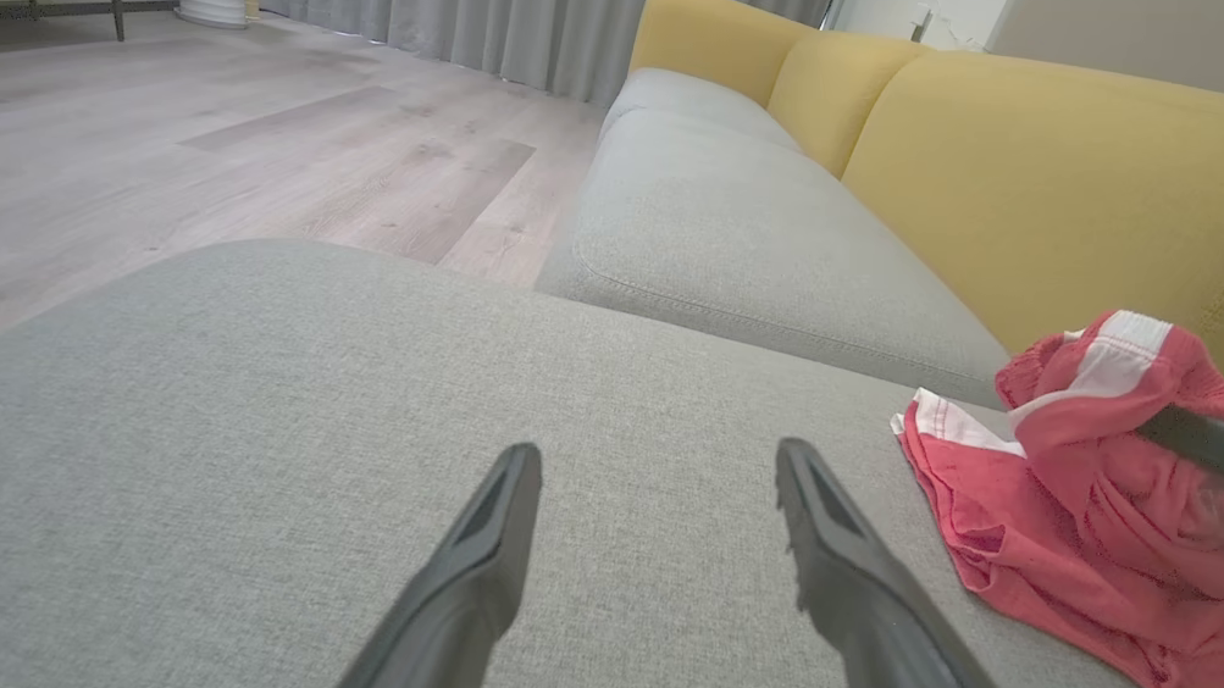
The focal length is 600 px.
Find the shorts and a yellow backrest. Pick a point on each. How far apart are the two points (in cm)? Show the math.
Shorts: at (1094, 553), depth ≈ 26.5 cm
Yellow backrest: at (1094, 187), depth ≈ 70.9 cm
Gap in the image plane ≈ 47.6 cm
Depth gap = 70.9 − 26.5 = 44.4 cm
Straight-line distance = √(gap in the image plane² + depth gap²) = √(47.6² + 44.4²) = 65.1 cm
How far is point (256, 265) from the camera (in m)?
0.368
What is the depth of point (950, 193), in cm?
101.3
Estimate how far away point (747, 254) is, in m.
0.662
